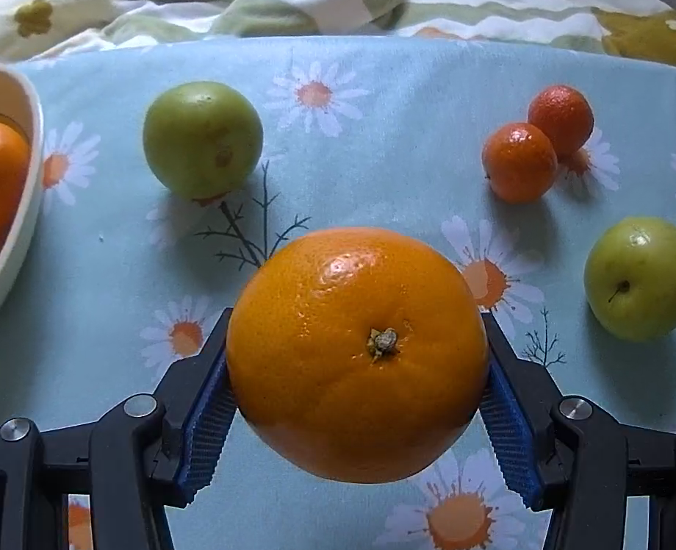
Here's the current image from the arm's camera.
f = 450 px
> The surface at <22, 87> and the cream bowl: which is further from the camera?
the surface at <22, 87>
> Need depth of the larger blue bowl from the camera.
not in view
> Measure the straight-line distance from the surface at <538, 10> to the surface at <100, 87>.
57.3 cm
